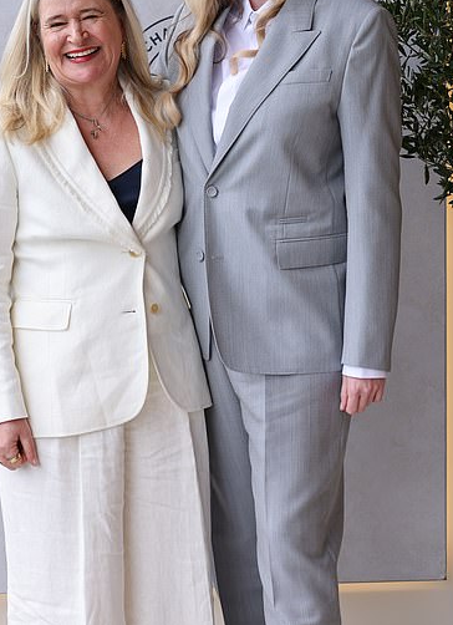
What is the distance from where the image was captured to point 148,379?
2430 millimetres

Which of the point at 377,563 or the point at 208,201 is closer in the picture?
the point at 208,201

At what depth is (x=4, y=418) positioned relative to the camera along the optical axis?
237cm

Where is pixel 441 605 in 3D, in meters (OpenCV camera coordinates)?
(0.63, 0.86, 3.48)

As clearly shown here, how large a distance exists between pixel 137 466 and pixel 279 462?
30cm

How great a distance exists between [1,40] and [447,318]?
1.43m

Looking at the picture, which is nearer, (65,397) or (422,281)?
(65,397)

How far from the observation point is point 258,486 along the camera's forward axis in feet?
8.27

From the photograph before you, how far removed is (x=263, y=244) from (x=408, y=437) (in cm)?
115

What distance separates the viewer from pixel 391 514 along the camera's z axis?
3.40 meters

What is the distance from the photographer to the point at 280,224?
242 centimetres

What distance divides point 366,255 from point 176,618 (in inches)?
34.4

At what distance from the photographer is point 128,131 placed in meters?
2.50

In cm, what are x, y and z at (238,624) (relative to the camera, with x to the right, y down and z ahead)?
(3, 73, 276)

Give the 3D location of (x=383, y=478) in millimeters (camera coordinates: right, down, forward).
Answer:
(446, 471, 3382)

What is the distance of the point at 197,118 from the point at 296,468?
0.76 m

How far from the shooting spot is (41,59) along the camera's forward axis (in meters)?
2.43

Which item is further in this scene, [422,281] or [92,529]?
[422,281]

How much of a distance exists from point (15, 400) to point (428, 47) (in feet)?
4.11

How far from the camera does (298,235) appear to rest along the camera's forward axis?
2.43 metres

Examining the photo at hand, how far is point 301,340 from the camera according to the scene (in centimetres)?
244
